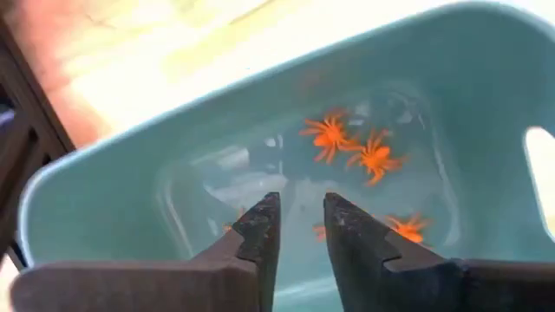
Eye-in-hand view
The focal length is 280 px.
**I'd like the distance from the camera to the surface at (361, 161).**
16.4 centimeters

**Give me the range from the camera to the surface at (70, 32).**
17.7 centimeters

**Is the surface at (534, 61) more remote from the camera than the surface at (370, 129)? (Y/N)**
N

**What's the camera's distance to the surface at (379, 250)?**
6.4 centimeters

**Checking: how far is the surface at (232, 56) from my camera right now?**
16.6 centimeters

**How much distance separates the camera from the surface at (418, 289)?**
4.8 centimeters

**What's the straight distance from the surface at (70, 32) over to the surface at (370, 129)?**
19.7 centimeters

